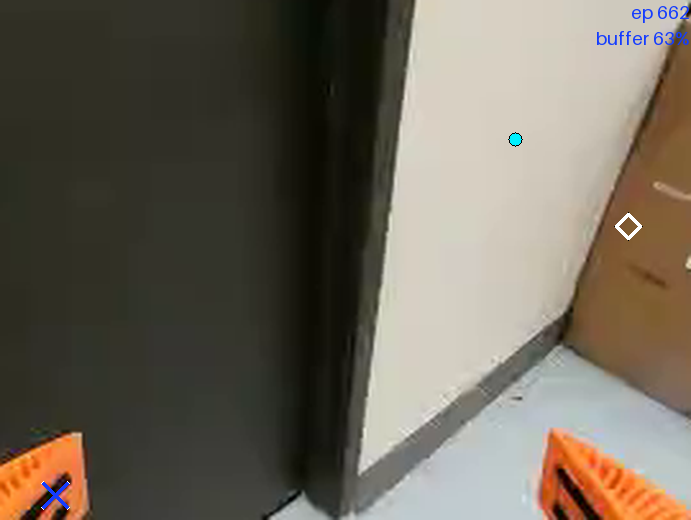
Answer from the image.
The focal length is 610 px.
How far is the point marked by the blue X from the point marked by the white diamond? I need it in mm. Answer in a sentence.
I'd say 1191 mm.
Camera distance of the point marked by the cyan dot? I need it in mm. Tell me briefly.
Estimated at 827 mm.
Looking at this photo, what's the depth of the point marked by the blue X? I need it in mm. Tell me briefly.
Roughly 162 mm from the viewpoint.
